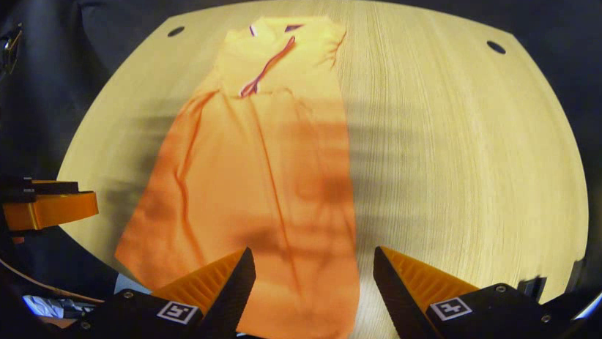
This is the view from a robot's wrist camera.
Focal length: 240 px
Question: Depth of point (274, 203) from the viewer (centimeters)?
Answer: ~25.6 centimeters.

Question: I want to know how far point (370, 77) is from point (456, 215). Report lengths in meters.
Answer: ~0.249 meters.

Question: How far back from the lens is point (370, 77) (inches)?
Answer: ~12.6 inches.

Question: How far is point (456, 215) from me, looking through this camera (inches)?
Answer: ~8.8 inches.

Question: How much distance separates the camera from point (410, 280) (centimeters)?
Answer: ~9.9 centimeters.

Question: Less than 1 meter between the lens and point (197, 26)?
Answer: Yes.

